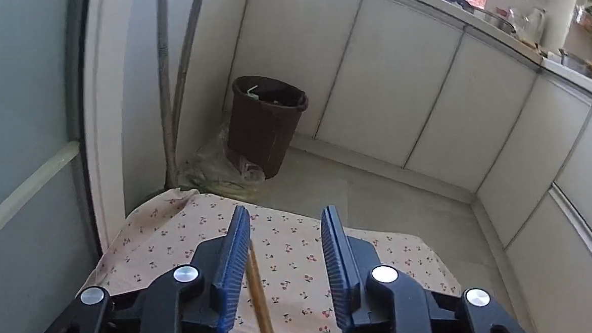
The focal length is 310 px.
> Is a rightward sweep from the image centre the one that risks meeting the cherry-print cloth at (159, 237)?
No.
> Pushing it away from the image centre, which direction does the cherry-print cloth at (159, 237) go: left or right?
Left.
